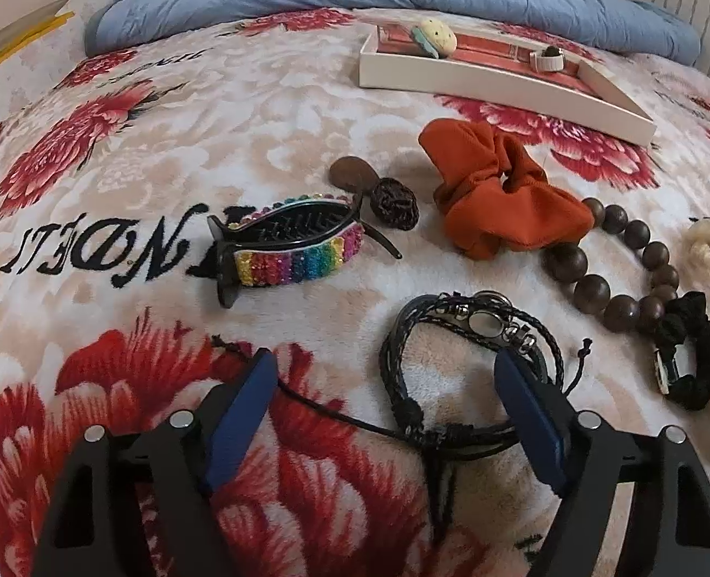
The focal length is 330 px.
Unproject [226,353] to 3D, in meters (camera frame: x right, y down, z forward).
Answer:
(-0.052, 0.026, 0.126)

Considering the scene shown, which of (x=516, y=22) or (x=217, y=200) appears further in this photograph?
(x=516, y=22)

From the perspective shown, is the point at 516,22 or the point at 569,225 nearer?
the point at 569,225

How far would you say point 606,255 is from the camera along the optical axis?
15.4 cm

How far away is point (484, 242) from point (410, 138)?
12.0 centimetres

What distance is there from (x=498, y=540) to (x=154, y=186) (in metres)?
0.262

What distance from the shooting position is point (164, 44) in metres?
0.537

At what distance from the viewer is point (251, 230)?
0.140 m

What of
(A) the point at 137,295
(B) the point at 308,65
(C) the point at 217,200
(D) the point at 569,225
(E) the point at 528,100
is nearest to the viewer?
(D) the point at 569,225

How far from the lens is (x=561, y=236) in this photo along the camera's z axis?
12.4 cm

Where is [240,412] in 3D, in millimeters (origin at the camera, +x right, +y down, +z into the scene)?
(-32, 35, 86)

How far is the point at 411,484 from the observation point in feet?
0.311

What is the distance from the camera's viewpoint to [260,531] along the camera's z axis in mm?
82

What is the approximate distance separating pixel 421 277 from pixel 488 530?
0.108 metres

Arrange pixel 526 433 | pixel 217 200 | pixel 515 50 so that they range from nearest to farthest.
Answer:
pixel 526 433 < pixel 217 200 < pixel 515 50

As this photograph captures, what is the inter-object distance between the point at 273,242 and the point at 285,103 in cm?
17.8

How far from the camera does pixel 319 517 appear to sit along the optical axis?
87 millimetres

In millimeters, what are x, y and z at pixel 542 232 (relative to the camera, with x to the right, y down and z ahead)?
(78, -23, 123)

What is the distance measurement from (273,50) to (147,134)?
237 mm

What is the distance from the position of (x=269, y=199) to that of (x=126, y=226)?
9.7 cm

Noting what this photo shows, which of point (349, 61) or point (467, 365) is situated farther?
point (349, 61)

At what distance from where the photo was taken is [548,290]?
14.2 centimetres

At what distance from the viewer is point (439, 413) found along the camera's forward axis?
0.362 ft
